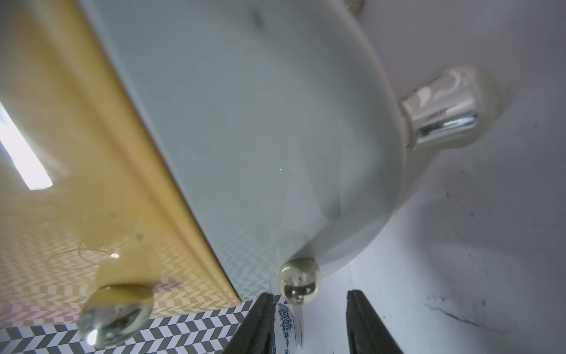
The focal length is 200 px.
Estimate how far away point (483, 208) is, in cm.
7.0
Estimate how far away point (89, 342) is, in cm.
8.1
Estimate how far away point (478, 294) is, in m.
0.07
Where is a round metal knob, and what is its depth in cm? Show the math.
Pixel: (299, 272)
Endpoints: (279, 281), (321, 281)
Apparent size = 321 - 279 = 42 px
True size ≈ 2.1 cm
Depth = focal length * true size / apparent size = 200 * 2.1 / 42 = 10.0 cm
